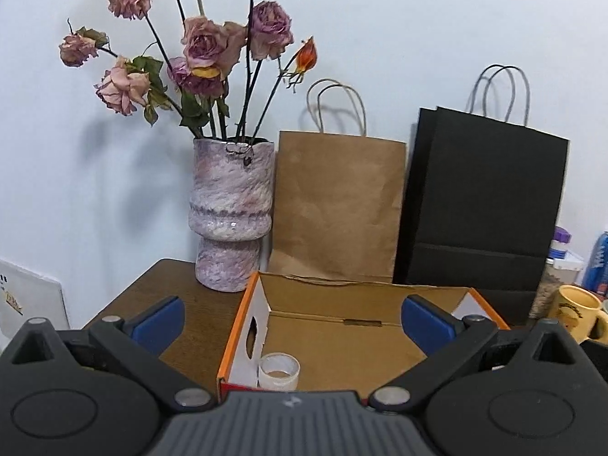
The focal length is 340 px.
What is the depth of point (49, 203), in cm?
67.6
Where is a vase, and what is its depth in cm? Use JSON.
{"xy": [231, 203], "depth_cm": 48.3}
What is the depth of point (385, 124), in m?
0.553
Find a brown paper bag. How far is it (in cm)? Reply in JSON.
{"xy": [337, 209], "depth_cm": 53.0}
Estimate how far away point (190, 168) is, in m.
0.614
